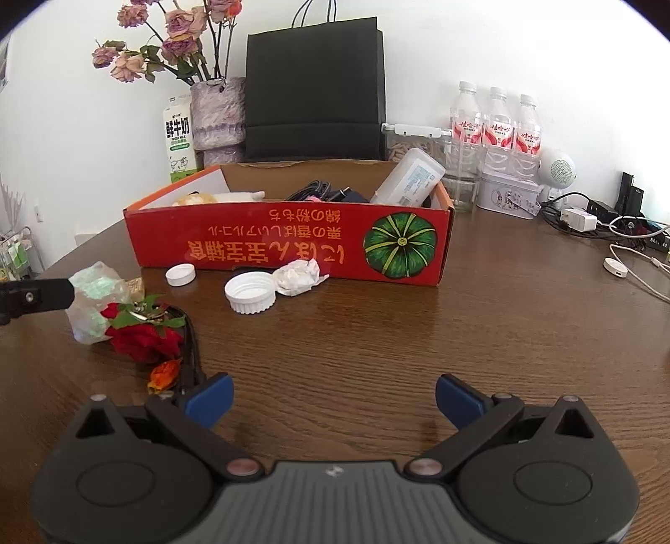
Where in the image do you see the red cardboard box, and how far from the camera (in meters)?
[289,243], 0.260 meters

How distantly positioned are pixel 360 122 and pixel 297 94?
0.13 m

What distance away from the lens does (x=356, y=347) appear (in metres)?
0.20

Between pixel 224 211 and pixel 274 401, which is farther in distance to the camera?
pixel 224 211

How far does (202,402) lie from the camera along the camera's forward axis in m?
0.10

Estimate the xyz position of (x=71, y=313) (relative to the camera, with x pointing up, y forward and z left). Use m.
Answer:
(-0.009, 0.174, 0.202)

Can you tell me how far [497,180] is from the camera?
0.43 m

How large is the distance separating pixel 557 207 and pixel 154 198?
68.4cm

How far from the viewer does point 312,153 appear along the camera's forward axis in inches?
20.19

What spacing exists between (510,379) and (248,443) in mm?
161

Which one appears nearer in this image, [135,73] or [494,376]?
[494,376]

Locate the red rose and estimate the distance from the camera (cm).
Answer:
(140,339), 16.1 cm

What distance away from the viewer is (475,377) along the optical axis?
177 millimetres

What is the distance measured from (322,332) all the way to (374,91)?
1.377 feet

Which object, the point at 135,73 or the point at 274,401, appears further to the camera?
the point at 135,73

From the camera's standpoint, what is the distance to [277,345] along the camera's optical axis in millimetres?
205

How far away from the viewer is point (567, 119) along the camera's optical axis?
0.42m

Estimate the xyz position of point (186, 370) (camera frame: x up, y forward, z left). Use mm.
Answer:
(-41, 169, 90)

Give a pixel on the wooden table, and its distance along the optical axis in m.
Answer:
(419, 343), 0.204 m

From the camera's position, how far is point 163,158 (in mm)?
693
